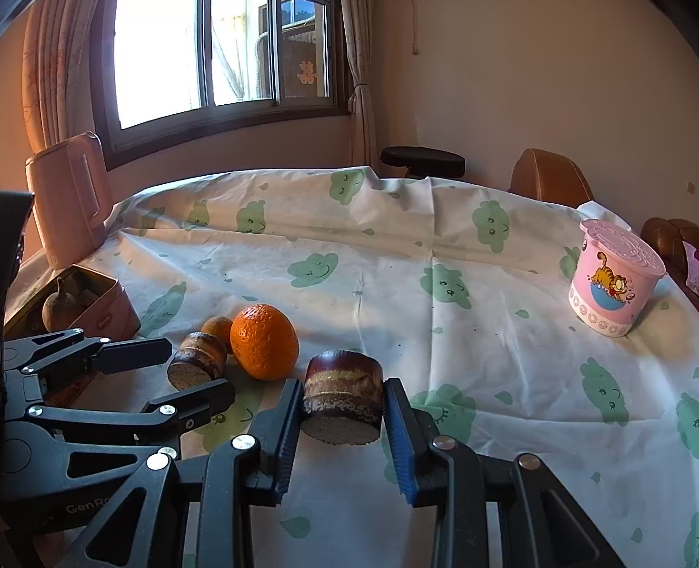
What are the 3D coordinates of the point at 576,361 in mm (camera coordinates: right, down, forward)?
(181, 56, 173)

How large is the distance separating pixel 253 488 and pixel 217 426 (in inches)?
3.98

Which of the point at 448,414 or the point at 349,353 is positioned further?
the point at 448,414

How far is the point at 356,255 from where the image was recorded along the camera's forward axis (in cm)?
29.6

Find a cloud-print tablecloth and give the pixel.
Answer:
(433, 278)

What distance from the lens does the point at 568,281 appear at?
0.261 m

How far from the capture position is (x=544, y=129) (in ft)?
5.181

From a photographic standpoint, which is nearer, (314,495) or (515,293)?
(314,495)

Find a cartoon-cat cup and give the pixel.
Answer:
(614, 283)

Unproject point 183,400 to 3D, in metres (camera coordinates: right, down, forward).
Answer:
(-0.075, 0.051, 0.108)

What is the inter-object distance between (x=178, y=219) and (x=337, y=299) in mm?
297

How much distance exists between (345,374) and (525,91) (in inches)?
94.92

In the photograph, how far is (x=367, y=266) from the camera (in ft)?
0.916

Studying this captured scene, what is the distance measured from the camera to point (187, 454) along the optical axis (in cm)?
12.2

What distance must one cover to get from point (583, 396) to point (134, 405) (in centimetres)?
31.0

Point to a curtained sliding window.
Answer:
[223, 59]

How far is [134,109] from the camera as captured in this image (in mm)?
856

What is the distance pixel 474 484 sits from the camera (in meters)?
0.054

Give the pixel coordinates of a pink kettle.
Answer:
(71, 197)

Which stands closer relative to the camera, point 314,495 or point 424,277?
point 314,495

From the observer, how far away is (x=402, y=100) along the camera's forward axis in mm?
2049
